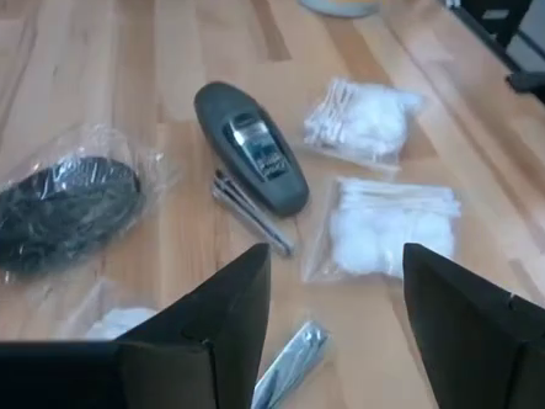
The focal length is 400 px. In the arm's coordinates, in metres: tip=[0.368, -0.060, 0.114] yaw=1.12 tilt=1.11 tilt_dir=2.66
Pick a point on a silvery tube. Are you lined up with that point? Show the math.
Silvery tube: pixel (286, 362)
Where the gripper would land if lowered straight down: (312, 399)
Error right in the image ~ -0.014 m
Error up in the image ~ 0.017 m
Image right, in the arm's axes = (cos(yaw), sin(yaw)) = (cos(1.12), sin(1.12)) = (0.436, 0.900)
Image up, in the arm's axes = (-sin(yaw), cos(yaw)) = (-0.900, 0.436)
Move = error right * image right + error up * image up = -0.014 * (0.436, 0.900) + 0.017 * (-0.900, 0.436) = (-0.021, -0.005) m
Goal = tip + move = (0.368, -0.060) + (-0.021, -0.005) = (0.347, -0.065) m
Distance to move = sqrt((-0.021)**2 + (-0.005)**2) = 0.022 m
Lined up (within 0.02 m)? 0.022 >= 0.02, so no
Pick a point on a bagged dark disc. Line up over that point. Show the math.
Bagged dark disc: pixel (59, 206)
Where the gripper would land if lowered straight down: (312, 399)
Error right in the image ~ -0.162 m
Error up in the image ~ 0.105 m
Image right, in the arm's axes = (cos(yaw), sin(yaw)) = (cos(1.12), sin(1.12)) = (0.436, 0.900)
Image up, in the arm's axes = (-sin(yaw), cos(yaw)) = (-0.900, 0.436)
Move = error right * image right + error up * image up = -0.162 * (0.436, 0.900) + 0.105 * (-0.900, 0.436) = (-0.165, -0.100) m
Goal = tip + move = (0.368, -0.060) + (-0.165, -0.100) = (0.203, -0.160) m
Distance to move = sqrt((-0.165)**2 + (-0.100)**2) = 0.193 m
Lined up already (within 0.02 m)? 0.193 >= 0.02, so no
